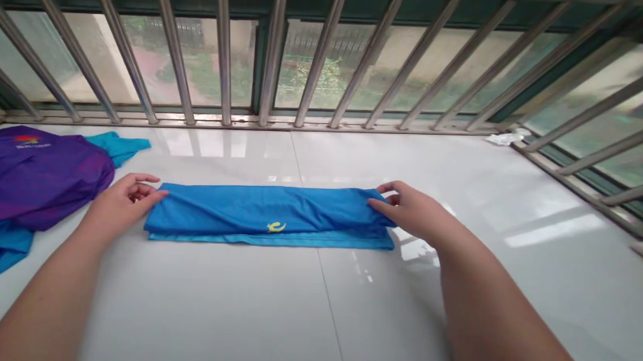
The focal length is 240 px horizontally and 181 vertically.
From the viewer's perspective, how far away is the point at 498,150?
2.724 feet

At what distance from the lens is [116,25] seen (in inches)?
11.01

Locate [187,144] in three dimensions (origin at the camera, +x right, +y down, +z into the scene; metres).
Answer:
(-0.413, -0.141, 0.665)

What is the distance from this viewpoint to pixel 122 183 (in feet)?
1.091

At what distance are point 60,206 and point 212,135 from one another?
412 millimetres

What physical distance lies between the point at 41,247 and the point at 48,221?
0.051 m

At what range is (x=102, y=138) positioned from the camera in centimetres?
44.4

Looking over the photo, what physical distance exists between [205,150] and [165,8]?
527 millimetres

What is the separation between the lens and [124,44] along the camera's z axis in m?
0.317

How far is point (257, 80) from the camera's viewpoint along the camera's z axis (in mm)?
561

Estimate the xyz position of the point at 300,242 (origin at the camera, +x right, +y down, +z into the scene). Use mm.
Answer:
(-44, 137, 467)

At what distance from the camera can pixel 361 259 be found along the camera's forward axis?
0.480 metres

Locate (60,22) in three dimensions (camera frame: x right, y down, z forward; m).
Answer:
(-0.444, -0.356, 0.246)

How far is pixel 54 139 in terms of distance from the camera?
36.0 cm

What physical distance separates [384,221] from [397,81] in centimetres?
40.3

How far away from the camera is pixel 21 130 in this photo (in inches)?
12.90
